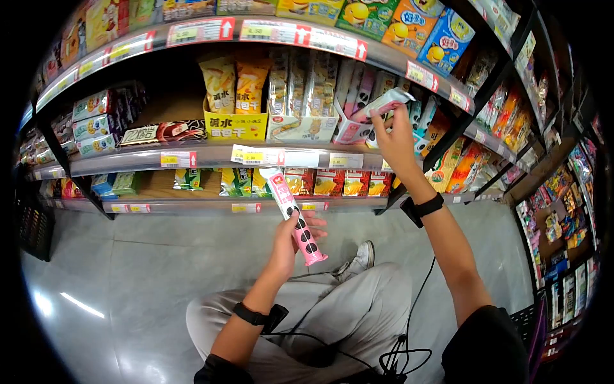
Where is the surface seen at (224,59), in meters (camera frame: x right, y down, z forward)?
(-0.174, -0.273, 0.299)

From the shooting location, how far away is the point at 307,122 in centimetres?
39.3

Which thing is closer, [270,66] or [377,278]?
[270,66]

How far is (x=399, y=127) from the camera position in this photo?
0.327 meters

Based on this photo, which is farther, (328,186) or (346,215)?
(346,215)

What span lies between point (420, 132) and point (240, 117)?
49.8 cm

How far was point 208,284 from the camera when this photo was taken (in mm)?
515

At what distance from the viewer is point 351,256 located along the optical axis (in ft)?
2.358

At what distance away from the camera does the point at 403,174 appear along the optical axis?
0.331 m

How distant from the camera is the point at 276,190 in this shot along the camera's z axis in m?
0.362

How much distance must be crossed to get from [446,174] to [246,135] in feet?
2.982

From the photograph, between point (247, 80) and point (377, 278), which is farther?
point (377, 278)

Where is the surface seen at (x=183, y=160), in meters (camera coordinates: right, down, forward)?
(-0.282, -0.075, 0.366)

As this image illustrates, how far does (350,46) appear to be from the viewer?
231mm

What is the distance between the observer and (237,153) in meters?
0.403

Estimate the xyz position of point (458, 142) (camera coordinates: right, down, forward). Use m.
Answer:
(0.710, -0.249, 0.715)

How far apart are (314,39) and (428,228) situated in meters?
0.385

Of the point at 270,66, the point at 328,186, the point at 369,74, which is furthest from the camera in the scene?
the point at 328,186

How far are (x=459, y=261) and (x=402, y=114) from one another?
299mm

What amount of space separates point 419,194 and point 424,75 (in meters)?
0.235

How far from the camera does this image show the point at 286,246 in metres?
0.325

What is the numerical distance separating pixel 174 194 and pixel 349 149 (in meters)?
0.564

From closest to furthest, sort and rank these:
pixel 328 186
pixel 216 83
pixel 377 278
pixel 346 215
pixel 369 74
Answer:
pixel 216 83 → pixel 369 74 → pixel 377 278 → pixel 328 186 → pixel 346 215
